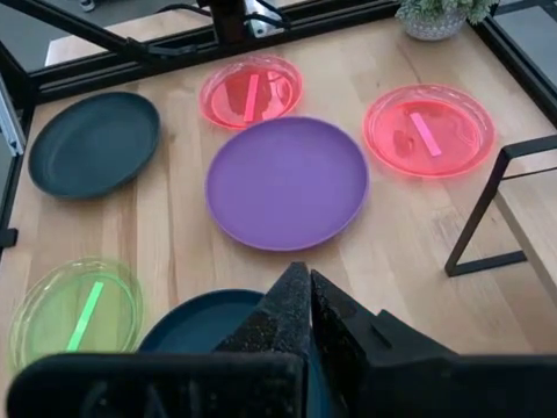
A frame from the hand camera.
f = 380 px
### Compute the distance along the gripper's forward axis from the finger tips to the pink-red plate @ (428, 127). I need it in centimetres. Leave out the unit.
39.7

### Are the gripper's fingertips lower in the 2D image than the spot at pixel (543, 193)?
yes

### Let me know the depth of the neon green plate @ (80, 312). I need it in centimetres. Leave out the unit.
42.4

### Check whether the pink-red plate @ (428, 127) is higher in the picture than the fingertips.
yes

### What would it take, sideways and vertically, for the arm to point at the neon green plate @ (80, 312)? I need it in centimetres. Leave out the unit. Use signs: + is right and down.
(-22.2, +20.0)

